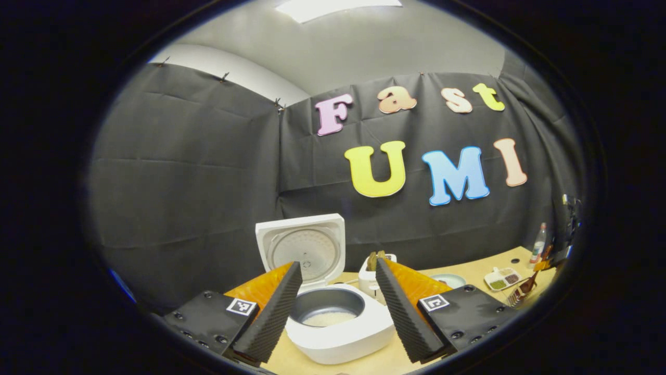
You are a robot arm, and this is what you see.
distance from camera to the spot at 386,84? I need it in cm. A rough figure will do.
91 cm.
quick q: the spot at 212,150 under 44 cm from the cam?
No.
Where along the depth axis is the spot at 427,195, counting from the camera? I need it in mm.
775 mm.
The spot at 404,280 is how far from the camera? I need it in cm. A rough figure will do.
10 cm.
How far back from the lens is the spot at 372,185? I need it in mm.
898 mm.
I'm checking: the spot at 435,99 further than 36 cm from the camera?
Yes.
